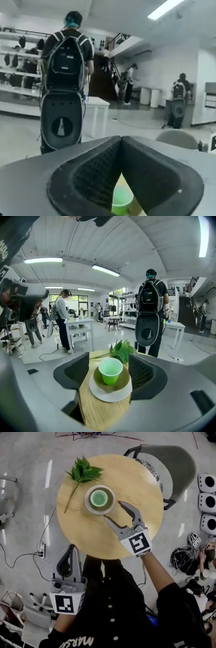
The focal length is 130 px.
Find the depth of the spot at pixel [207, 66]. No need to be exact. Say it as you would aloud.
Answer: Three hundred twelve centimetres
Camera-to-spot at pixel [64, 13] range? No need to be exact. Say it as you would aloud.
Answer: Two hundred sixty-seven centimetres
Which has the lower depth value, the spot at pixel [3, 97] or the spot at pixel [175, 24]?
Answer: The spot at pixel [175, 24]
